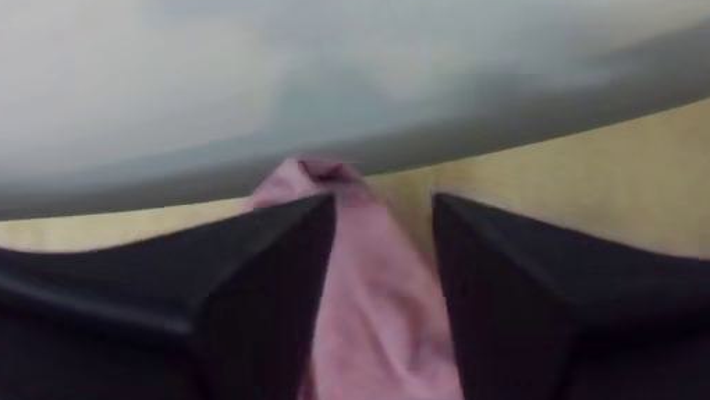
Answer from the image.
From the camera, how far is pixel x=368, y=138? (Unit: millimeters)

266

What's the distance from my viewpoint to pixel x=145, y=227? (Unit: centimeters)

23.2

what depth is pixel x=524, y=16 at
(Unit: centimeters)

19.5

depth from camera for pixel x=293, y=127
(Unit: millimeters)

246

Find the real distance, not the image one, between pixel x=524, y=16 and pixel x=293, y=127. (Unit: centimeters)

12.8

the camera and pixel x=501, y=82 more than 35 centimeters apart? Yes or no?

No

